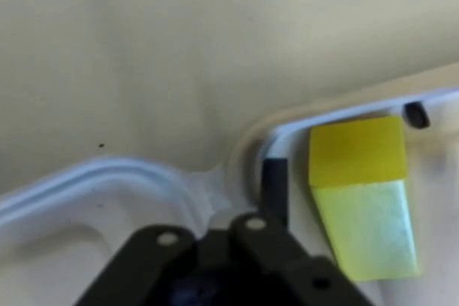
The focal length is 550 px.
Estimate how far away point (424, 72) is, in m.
0.180
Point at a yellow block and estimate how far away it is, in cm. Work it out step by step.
Position in the image: (358, 154)
Endpoints: (352, 122), (370, 279)
Size in the image = √((370 - 352)² + (279 - 122)²) = 158 px
Actual size ≈ 5.4 cm
Depth = focal length · actual size / size in the image = 550 · 5.4 / 158 = 18.8 cm
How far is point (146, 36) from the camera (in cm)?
19.6
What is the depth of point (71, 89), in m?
0.207
